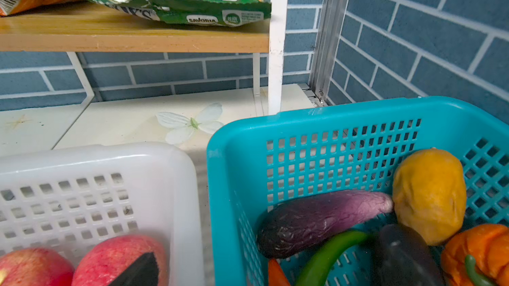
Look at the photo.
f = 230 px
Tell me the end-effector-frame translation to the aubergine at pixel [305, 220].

3.6 cm right; 6.8 cm down; 8.2 cm forward

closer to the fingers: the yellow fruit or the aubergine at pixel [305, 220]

aubergine

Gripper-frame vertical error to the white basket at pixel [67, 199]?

2.4 cm down

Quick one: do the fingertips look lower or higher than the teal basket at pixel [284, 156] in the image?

lower

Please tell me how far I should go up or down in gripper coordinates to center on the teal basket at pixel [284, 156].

2.9 cm down

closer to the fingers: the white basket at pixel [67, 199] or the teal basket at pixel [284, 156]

teal basket

